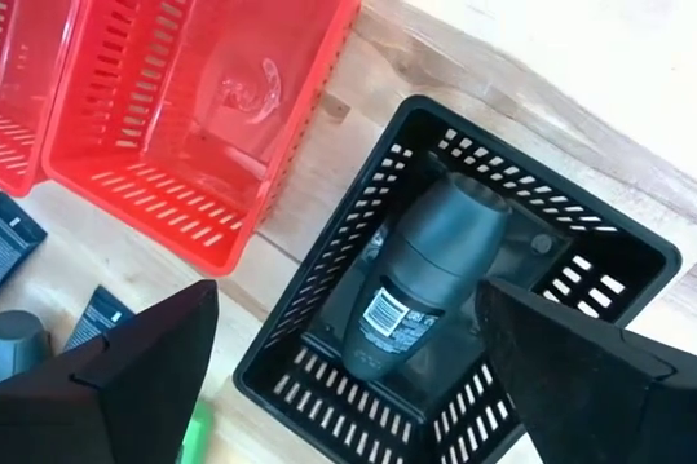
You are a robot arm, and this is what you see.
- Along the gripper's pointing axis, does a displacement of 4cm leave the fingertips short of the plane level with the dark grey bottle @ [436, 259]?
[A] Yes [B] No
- [A] Yes
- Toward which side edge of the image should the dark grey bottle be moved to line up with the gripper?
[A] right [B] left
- [B] left
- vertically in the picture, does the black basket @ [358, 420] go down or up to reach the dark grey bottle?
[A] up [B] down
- [A] up
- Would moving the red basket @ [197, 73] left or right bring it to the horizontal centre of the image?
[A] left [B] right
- [B] right
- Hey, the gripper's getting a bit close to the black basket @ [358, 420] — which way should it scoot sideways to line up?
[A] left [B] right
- [B] right
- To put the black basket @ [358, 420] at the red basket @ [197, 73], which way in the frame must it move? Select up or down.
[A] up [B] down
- [A] up
